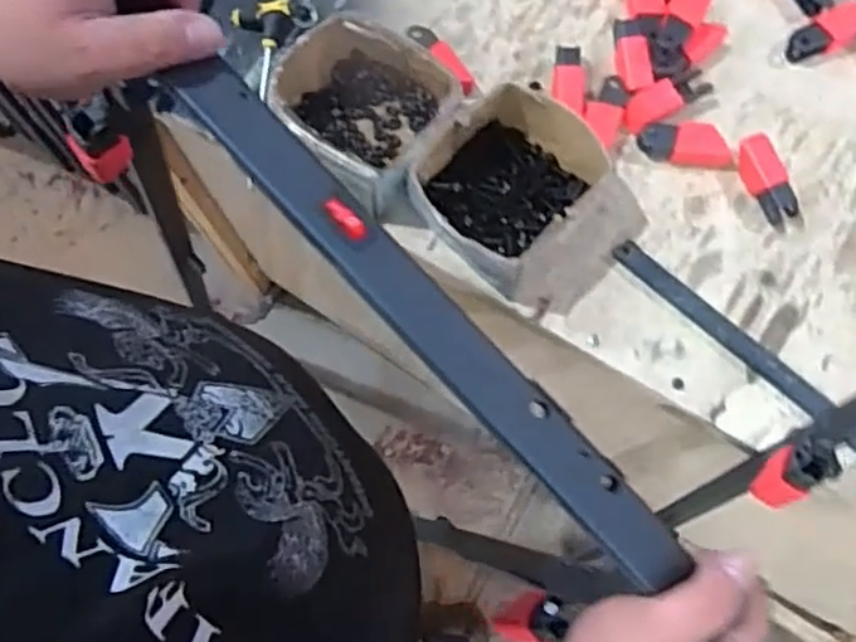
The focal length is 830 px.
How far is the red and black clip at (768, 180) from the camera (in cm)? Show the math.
Endpoints: (747, 136), (793, 218)
True size: about 8.9 cm
Apparent size = sqrt((793 - 747)^2 + (218 - 136)^2) = 94 px
Depth = focal length * true size / apparent size = 830 * 8.9 / 94 = 78.6 cm
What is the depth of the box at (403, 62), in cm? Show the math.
Endpoints: (299, 36), (419, 159)
True size: about 16.0 cm
Apparent size = sqrt((419 - 299)^2 + (159 - 36)^2) = 172 px
Depth = focal length * true size / apparent size = 830 * 16.0 / 172 = 77.2 cm
